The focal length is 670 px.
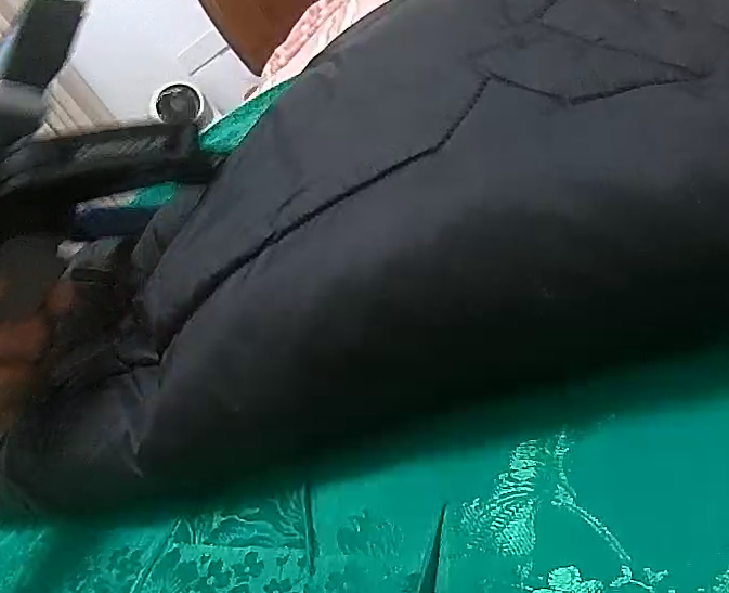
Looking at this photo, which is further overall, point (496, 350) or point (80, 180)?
point (80, 180)

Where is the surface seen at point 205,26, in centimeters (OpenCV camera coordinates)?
(-58.8, -101.3, 228.3)

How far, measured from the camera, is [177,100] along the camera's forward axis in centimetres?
239.3

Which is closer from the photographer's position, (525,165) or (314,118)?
(525,165)

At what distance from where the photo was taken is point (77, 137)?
0.247m

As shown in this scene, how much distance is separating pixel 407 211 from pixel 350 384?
5.0cm

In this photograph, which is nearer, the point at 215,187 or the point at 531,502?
the point at 531,502

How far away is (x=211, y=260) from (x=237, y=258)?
1.5 cm

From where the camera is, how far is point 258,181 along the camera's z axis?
22.8 centimetres

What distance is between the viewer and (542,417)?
0.168 metres

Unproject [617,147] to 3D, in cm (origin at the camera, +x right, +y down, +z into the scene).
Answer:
(5.7, -3.6, 14.4)

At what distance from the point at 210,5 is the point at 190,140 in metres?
2.161

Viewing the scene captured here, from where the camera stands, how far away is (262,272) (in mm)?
199

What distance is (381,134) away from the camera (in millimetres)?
195

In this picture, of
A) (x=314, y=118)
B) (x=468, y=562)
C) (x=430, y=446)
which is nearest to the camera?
(x=468, y=562)

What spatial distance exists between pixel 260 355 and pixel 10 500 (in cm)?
21.8

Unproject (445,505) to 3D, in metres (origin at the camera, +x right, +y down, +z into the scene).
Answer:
(0.021, 0.053, 0.164)

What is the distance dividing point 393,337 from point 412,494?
43mm

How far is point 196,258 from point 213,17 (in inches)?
86.93

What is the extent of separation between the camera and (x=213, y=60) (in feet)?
7.731

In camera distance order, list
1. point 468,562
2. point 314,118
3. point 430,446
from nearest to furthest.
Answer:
point 468,562 < point 430,446 < point 314,118

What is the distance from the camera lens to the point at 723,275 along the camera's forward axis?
0.136m

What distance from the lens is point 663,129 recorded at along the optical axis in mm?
140
